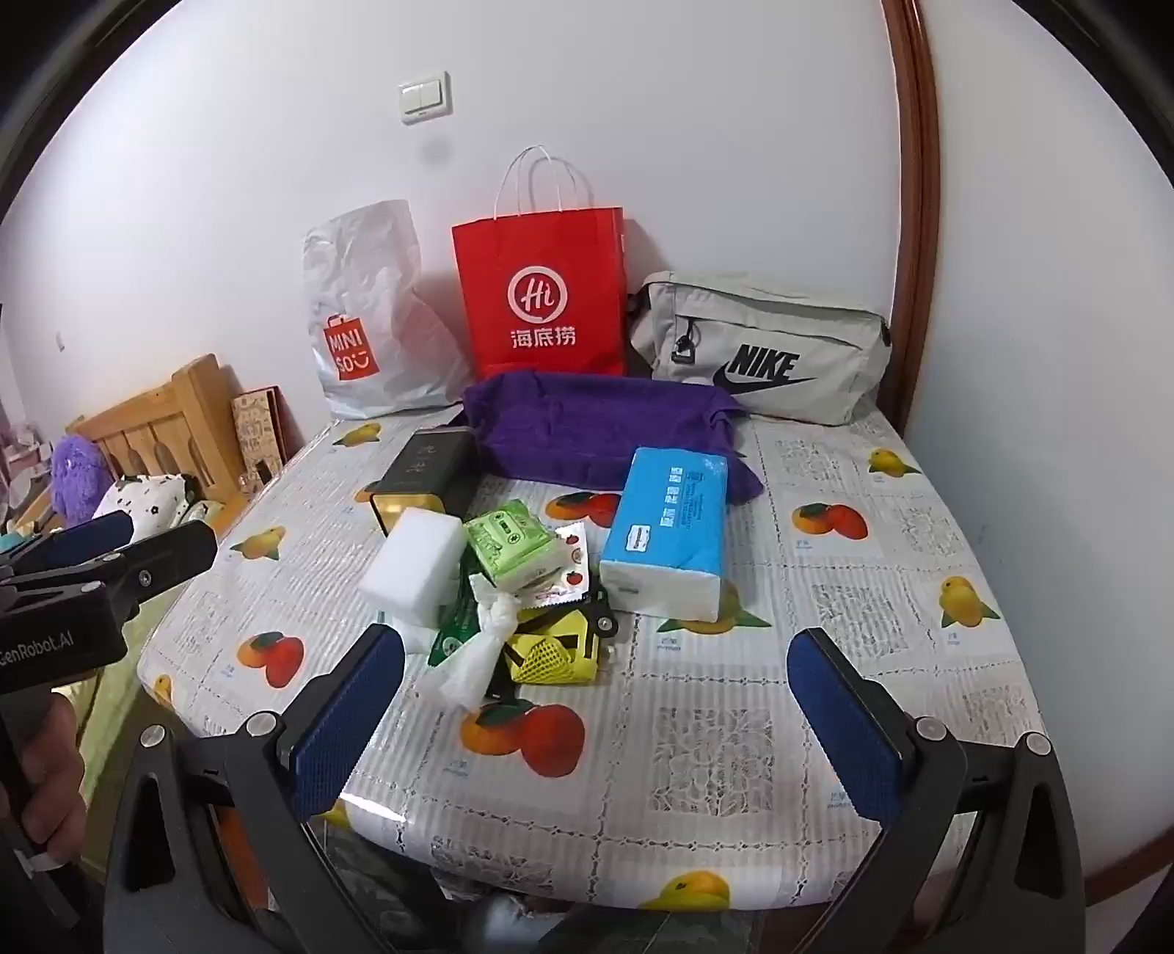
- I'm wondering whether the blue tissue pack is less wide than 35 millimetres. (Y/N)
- N
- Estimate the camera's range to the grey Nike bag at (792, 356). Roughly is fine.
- 537 millimetres
